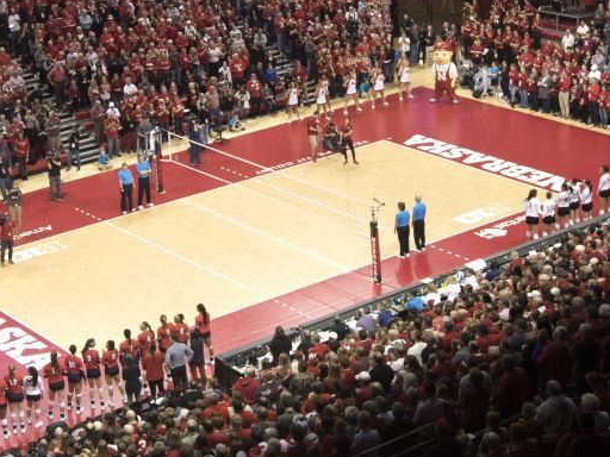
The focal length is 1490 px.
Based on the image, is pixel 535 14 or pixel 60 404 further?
pixel 535 14

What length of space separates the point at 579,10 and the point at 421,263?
1546 centimetres

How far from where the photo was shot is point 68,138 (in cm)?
3856

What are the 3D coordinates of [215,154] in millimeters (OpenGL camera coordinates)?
(-2358, 1951, -39055)

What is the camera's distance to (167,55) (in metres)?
40.5

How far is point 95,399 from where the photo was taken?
2582 centimetres

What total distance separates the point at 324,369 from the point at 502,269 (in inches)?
330

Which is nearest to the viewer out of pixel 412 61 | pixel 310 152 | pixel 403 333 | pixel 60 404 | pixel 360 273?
pixel 403 333

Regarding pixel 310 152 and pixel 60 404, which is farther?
pixel 310 152

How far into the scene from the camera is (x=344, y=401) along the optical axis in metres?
17.0

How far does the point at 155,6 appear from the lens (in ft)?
140

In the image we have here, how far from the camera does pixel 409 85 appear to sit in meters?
43.7

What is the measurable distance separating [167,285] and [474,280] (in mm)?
6952

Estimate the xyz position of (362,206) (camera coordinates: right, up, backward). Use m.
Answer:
(1.33, 0.51, -34.61)

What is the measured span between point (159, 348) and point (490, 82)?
19974mm

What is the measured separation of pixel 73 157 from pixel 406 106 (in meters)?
9.82

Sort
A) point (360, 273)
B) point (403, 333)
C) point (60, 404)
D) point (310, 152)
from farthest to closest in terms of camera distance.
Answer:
point (310, 152)
point (360, 273)
point (60, 404)
point (403, 333)

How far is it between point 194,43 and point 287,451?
1102 inches

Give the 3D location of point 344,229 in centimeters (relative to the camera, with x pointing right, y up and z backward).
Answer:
(89, -1, -3345)

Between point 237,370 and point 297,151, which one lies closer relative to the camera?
point 237,370

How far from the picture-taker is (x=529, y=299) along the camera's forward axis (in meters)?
20.9

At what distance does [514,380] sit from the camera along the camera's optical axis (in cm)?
1524

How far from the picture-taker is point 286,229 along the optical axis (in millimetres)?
33584
